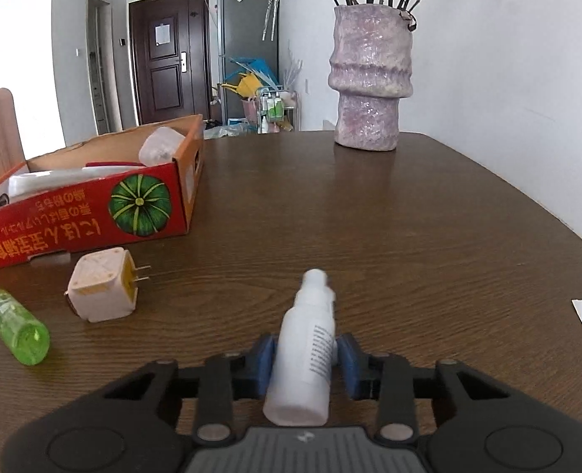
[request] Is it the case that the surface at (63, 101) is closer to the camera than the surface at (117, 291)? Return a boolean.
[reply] false
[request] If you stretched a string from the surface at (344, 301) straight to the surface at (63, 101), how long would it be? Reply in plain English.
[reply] The surface at (344, 301) and the surface at (63, 101) sit about 3087 mm from each other.
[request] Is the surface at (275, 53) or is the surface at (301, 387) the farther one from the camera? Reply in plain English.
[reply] In this photo, of the surface at (275, 53) and the surface at (301, 387), the more distant one is the surface at (275, 53).
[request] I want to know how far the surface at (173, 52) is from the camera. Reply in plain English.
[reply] The distance from the camera to the surface at (173, 52) is 3728 mm.
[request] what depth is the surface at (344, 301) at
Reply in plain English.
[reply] From the lens, the surface at (344, 301) is about 200 mm away.
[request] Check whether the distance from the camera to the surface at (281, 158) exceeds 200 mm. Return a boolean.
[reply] true
